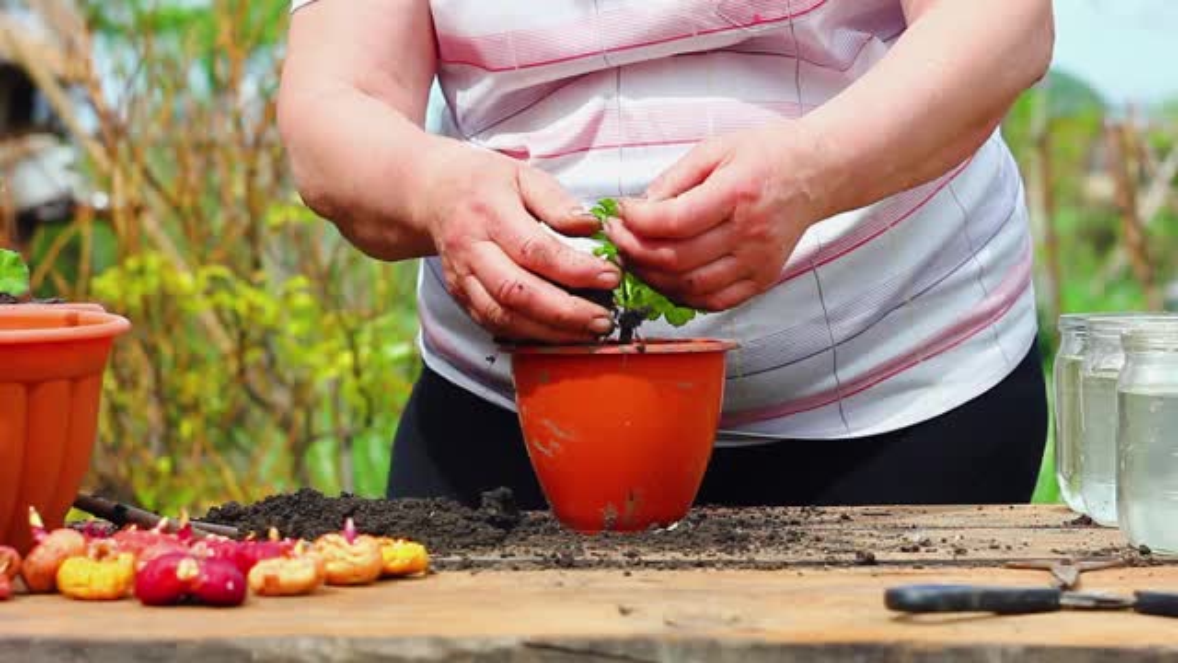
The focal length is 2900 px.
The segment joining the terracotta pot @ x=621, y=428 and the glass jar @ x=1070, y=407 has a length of 1.1 ft.
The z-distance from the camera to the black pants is 6.9 ft.
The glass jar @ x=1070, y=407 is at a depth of 6.3 ft.
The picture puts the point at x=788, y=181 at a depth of 6.0 ft.
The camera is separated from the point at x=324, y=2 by 6.7 ft.
